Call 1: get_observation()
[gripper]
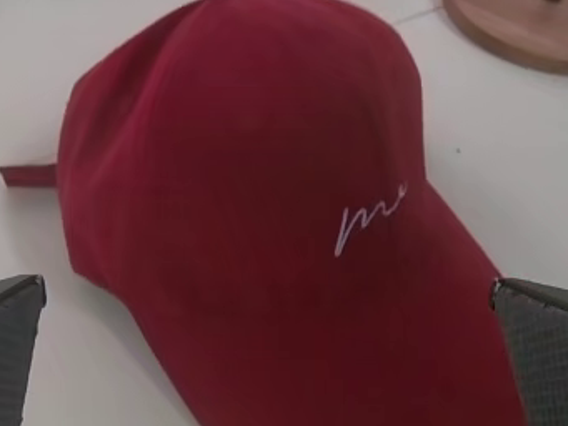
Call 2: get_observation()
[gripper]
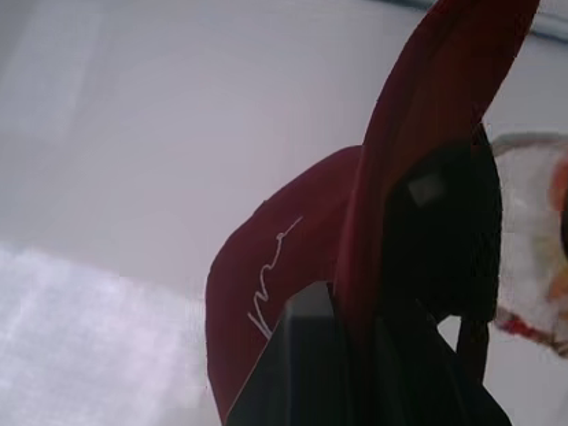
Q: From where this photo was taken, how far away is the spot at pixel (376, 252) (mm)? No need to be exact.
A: 81 millimeters
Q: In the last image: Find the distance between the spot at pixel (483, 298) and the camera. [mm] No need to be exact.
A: 148 millimeters
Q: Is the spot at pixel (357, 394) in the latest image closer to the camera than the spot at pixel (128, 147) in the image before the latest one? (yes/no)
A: Yes
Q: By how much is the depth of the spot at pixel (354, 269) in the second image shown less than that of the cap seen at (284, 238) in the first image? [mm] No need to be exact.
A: 141 millimeters
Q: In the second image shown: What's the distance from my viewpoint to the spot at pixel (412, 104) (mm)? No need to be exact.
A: 85 millimeters
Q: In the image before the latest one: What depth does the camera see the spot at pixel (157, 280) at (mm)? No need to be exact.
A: 230 millimeters
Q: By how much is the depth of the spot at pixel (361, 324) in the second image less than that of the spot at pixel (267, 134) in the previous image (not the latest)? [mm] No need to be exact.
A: 135 millimeters
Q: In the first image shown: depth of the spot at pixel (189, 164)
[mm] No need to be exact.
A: 214 millimeters
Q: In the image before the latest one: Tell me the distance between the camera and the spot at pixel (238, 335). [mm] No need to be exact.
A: 233 millimeters
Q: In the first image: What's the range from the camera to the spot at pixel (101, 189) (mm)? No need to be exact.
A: 232 millimeters
